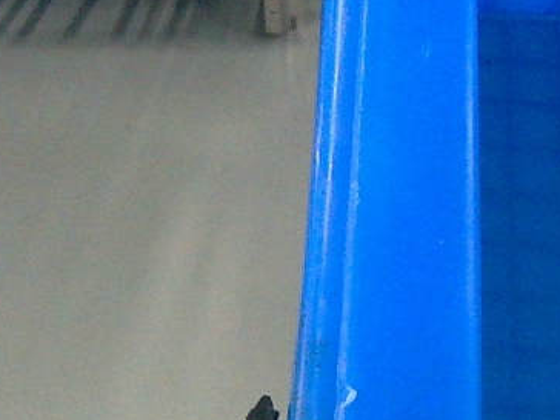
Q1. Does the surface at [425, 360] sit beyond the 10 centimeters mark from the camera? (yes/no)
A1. no

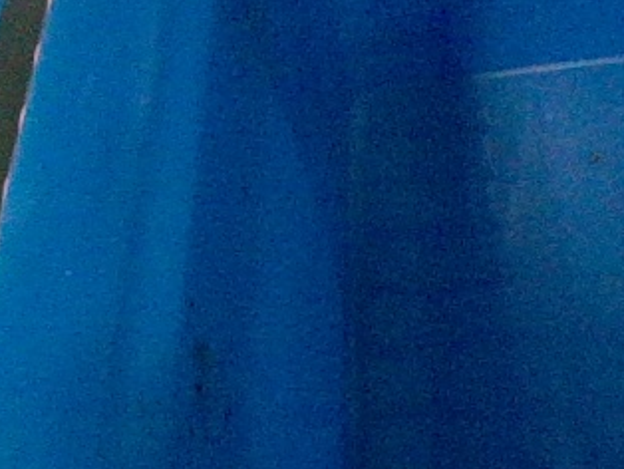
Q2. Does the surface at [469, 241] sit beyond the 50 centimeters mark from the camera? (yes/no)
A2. no

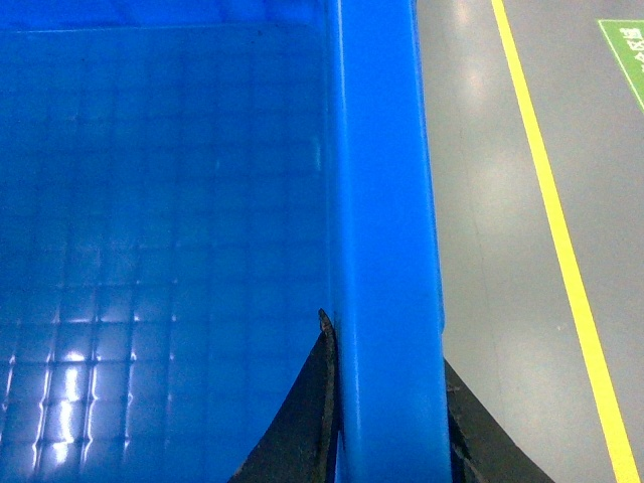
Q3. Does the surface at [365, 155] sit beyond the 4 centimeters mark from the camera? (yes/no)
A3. yes

